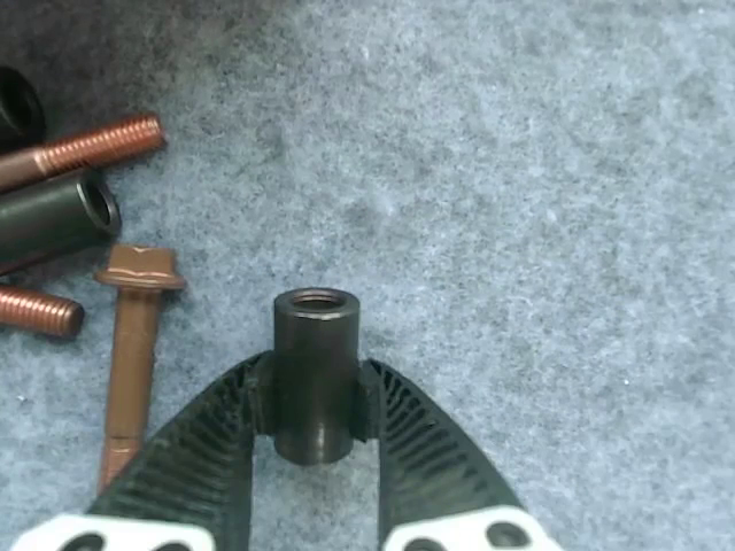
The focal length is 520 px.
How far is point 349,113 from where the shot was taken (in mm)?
136

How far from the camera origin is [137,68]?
137mm

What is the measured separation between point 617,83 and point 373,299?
0.279 feet

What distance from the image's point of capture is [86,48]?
13.8cm

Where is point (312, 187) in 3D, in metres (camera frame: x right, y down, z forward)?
(-0.017, -0.023, 0.135)

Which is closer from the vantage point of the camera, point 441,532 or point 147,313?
point 441,532

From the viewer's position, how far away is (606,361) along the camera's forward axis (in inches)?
5.22

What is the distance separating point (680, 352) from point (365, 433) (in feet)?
0.277

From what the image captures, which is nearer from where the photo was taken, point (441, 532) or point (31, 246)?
point (441, 532)

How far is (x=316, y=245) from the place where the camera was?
13.4 centimetres

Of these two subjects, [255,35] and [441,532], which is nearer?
[441,532]

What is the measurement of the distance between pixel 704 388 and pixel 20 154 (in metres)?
0.178

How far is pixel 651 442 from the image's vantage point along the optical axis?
0.132 metres

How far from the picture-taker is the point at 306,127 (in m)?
0.136

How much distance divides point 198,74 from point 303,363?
84mm

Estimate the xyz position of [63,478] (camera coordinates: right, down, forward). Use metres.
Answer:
(-0.080, 0.052, 0.132)

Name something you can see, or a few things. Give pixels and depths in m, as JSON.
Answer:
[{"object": "black sleeve", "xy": [312, 346], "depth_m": 0.104}]

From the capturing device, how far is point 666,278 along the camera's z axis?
0.133m
